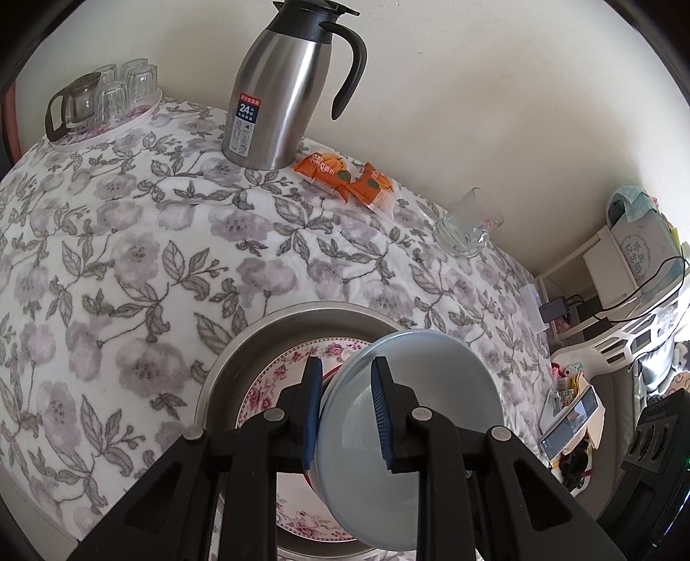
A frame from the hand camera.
Checking point <536, 246> against point <329, 515>, the one with less depth is point <329, 515>.
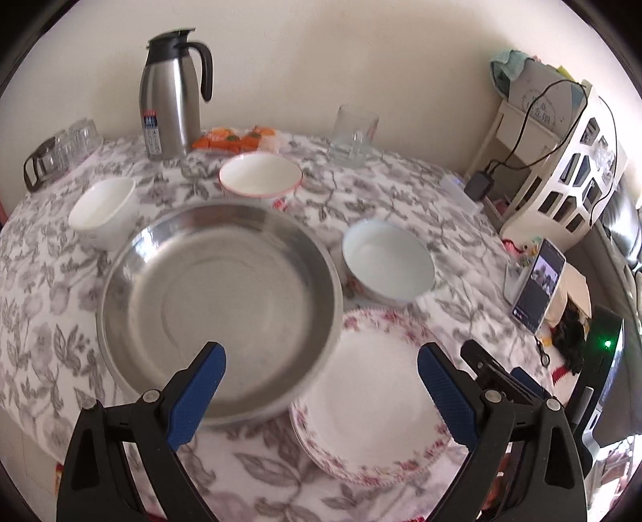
Checking point <414, 165> against point <411, 243>, the one with less depth is point <411, 243>.
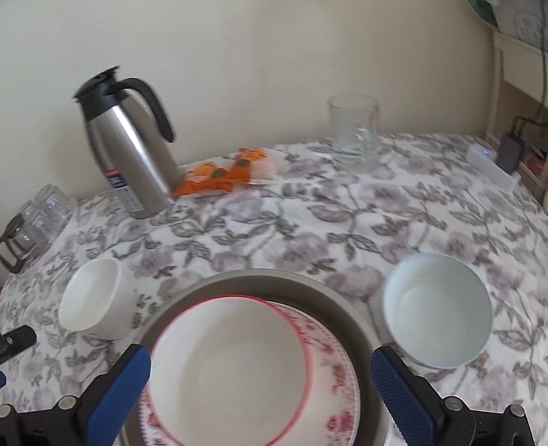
Checking point <148, 205> against point <156, 286>, the one with less depth is point <156, 286>.
